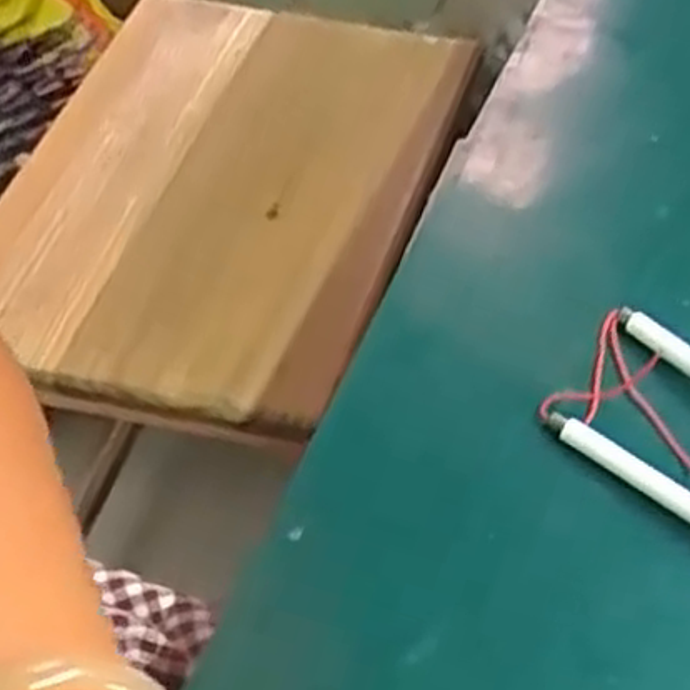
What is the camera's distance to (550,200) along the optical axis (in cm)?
42.1

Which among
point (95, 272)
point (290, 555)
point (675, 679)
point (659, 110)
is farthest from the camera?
point (95, 272)

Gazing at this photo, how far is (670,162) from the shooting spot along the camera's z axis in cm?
43.3

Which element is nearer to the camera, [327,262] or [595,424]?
[595,424]

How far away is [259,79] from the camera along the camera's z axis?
794mm

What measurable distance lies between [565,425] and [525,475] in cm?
2.1

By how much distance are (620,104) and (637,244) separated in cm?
7.2

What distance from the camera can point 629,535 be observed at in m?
0.340

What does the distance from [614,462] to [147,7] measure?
67.0 cm

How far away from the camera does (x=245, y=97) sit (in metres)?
0.786

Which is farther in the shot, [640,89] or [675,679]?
[640,89]

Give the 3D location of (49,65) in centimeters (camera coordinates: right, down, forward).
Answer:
(-29.3, -27.6, 122.6)

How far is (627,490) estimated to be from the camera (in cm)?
34.7

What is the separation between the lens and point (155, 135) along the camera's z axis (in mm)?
802

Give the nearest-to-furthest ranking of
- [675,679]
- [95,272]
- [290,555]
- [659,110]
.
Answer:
1. [675,679]
2. [290,555]
3. [659,110]
4. [95,272]

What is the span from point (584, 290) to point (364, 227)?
0.352m

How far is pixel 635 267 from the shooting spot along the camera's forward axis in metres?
0.401

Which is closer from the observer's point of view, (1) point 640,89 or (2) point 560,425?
(2) point 560,425

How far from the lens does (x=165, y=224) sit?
0.795 m

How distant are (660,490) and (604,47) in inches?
8.39

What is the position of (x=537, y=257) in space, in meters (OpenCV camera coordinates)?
(0.069, -0.031, 0.404)

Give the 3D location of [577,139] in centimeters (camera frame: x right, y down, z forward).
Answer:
(9.0, -7.9, 44.0)

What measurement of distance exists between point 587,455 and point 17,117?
0.926 meters
